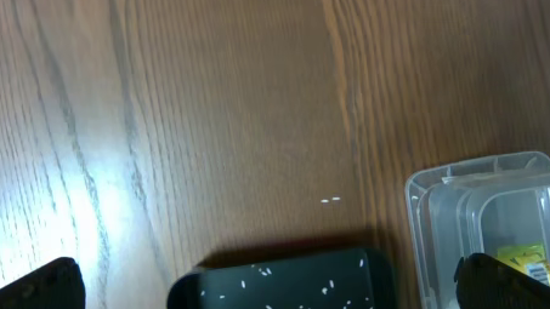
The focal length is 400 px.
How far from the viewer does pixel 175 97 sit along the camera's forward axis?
35.7 cm

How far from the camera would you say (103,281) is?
35.9 cm

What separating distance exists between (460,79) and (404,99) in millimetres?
58

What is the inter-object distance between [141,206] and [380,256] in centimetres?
22.5

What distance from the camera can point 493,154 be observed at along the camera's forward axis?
377 mm

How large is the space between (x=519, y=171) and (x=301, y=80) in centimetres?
22.2

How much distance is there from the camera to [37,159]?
0.35 meters

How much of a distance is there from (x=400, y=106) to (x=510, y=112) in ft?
0.35

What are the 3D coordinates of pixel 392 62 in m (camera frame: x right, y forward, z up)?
(0.110, 0.368, 0.087)

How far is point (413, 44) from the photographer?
369 millimetres

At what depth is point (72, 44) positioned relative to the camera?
13.76 inches

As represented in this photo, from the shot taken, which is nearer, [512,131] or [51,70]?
[51,70]

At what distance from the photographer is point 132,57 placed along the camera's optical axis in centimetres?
35.3

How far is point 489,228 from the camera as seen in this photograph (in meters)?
0.37

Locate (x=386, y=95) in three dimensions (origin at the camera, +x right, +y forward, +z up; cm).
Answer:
(10.4, 36.9, 5.6)

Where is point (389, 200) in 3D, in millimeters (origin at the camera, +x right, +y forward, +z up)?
(106, 372, -43)

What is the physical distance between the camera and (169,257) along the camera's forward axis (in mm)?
362

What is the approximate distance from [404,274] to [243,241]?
15.4 centimetres

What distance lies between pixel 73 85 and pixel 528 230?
1.450 feet
